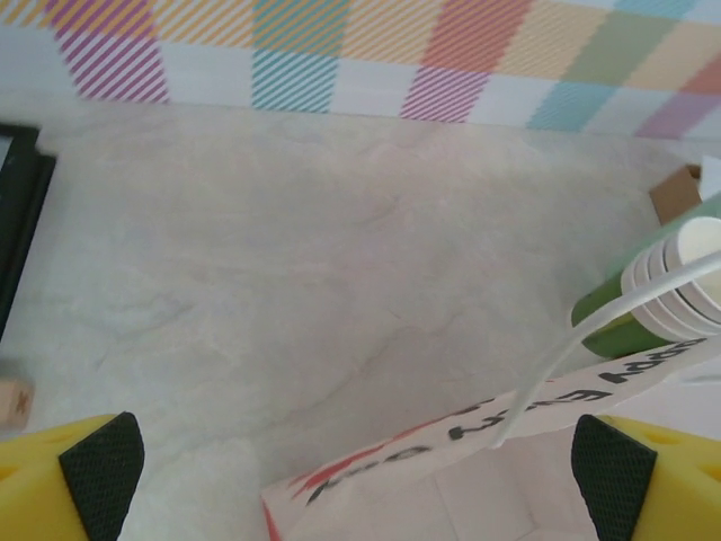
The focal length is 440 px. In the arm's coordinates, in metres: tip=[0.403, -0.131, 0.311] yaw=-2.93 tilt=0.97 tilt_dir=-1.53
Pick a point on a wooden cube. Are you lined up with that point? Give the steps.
Wooden cube: pixel (18, 416)
Spot straight below the gripper: (268, 489)
Offset right in the picture ≈ -0.182 m
Offset up in the picture ≈ 0.045 m
Picture right, in the arm's axes = (cos(yaw), sin(yaw)) = (cos(-2.93), sin(-2.93)) = (-0.978, -0.210)
Picture up, in the arm's axes = (-sin(yaw), cos(yaw)) = (0.210, -0.978)
Move = offset right × picture right + offset up × picture up = -0.182 × (-0.978, -0.210) + 0.045 × (0.210, -0.978) = (0.187, -0.006) m
Target = tip + move = (0.403, -0.131) + (0.187, -0.006) = (0.590, -0.137) m
Length of the move = √(0.187² + (-0.006)²) = 0.187 m
Lined up (within 0.02 m)? 0.187 ≥ 0.02, so no
